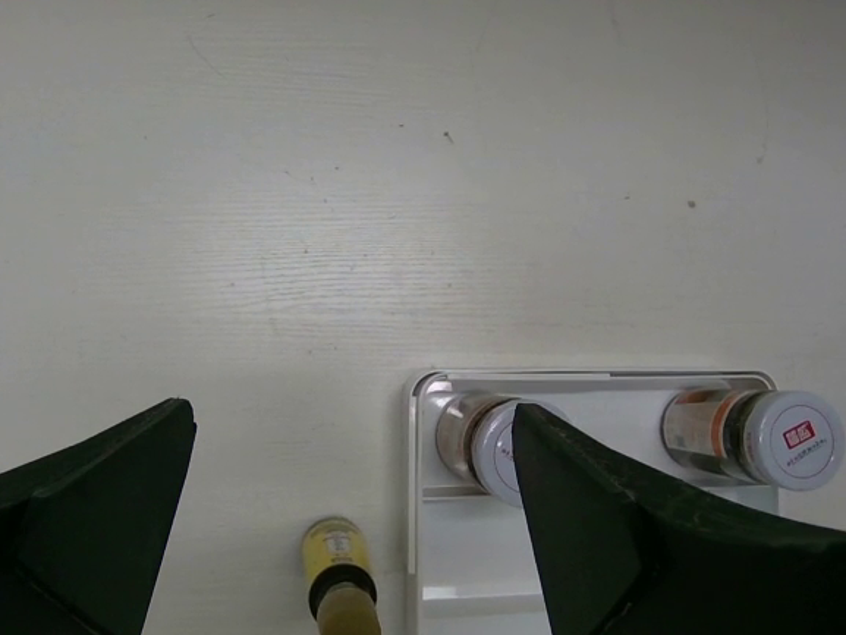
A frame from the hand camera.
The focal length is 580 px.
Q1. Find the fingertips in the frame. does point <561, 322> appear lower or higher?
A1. Point <561, 322> is higher in the frame.

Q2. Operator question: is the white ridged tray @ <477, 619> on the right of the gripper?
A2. yes

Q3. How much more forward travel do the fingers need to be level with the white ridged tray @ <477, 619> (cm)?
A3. About 3.0 centimetres along the axis.

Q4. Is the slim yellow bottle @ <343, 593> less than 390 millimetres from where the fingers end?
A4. yes

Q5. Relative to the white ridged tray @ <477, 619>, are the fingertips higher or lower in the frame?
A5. The fingertips are higher in the frame.

